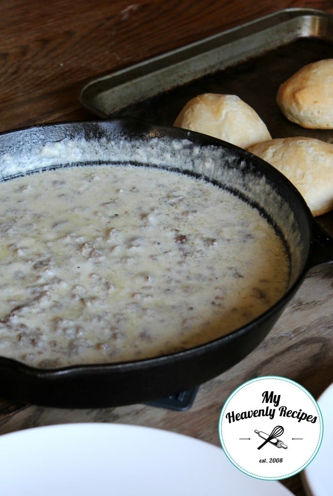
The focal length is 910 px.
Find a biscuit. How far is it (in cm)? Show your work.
Location: (223, 119)
Endpoints: (182, 109), (269, 132)
Span in the image = sqrt((269 - 182)^2 + (132 - 109)^2) = 90 px
Actual span ≈ 7.0 cm
Depth = focal length * actual span / span in the image = 910 * 7.0 / 90 = 70.8 cm
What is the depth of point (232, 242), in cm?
55.9
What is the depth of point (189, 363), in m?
0.43
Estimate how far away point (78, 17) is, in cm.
95.8
